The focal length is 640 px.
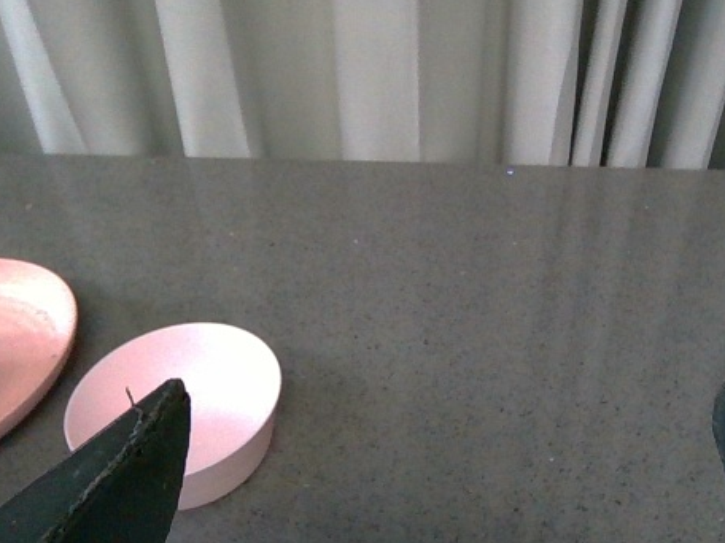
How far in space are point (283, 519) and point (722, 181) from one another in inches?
23.41

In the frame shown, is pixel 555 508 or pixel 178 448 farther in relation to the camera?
pixel 555 508

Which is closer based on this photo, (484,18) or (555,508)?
(555,508)

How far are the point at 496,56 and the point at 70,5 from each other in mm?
451

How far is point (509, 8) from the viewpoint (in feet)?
2.03

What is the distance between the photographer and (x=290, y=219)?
2.079 feet

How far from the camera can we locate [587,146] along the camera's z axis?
0.68m

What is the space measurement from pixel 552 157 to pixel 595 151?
47 mm

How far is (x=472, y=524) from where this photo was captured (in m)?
0.34

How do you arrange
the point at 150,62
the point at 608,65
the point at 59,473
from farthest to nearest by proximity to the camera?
the point at 150,62 > the point at 608,65 > the point at 59,473

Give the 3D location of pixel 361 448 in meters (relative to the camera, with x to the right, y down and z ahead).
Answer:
(0.000, 0.108, 0.391)

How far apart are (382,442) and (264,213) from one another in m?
0.32

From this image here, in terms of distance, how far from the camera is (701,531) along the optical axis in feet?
1.09

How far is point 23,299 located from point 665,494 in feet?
1.59

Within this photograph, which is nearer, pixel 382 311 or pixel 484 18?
pixel 382 311

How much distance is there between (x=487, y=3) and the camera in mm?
620

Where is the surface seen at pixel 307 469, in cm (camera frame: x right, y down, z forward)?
(-3.2, 11.7, 38.0)

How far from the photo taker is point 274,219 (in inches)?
24.99

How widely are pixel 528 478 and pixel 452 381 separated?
0.290 feet

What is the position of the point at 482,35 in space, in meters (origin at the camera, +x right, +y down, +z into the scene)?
(0.123, -0.243, 0.637)

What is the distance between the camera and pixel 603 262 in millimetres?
547

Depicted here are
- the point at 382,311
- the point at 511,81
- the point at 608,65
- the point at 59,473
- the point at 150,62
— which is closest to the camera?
the point at 59,473

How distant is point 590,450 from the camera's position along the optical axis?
0.38 m
